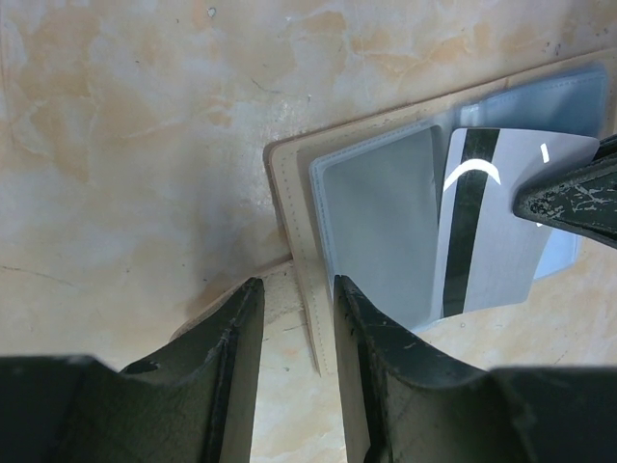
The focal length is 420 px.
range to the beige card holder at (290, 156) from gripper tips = 4.5 cm
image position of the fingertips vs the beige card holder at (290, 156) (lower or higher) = lower
